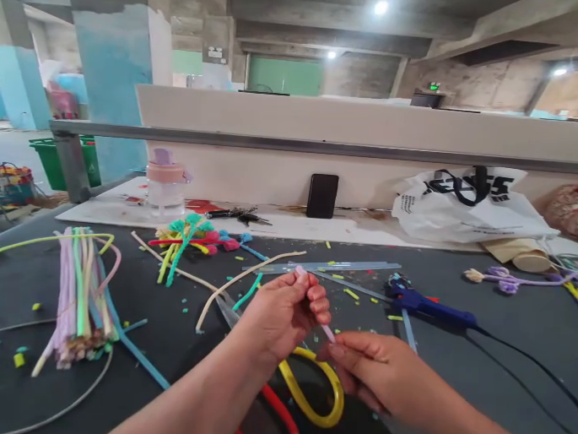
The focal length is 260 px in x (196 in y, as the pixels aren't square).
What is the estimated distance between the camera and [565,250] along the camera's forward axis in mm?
758

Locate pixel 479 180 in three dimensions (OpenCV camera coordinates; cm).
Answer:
(48.1, -12.4, 67.7)

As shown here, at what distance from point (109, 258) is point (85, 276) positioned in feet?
0.235

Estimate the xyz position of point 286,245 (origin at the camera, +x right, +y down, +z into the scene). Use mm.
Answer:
(-6, 83, 614)

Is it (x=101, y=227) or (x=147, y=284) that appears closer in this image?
(x=147, y=284)

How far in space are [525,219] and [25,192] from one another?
3.302 metres

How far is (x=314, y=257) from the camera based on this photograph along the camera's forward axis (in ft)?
1.911

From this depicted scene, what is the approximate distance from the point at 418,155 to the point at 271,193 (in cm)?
44.6

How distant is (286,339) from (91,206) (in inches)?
27.37

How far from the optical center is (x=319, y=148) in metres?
0.683

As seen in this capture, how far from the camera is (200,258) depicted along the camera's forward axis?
1.736 ft

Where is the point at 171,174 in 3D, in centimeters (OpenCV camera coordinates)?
(-26.6, -12.8, 57.0)

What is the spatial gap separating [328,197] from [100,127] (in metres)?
0.628

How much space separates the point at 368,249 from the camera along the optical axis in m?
0.647

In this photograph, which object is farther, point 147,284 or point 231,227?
point 231,227

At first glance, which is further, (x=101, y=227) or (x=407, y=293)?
(x=101, y=227)

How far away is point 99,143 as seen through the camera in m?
2.232

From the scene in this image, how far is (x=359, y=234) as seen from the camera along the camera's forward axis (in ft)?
2.315

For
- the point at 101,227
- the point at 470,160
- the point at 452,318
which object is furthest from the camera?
the point at 470,160

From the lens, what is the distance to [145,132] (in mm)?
598

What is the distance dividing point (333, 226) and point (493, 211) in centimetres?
37.7

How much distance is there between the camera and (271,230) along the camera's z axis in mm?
666

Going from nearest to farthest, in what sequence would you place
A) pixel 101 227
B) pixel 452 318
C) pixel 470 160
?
1. pixel 452 318
2. pixel 101 227
3. pixel 470 160
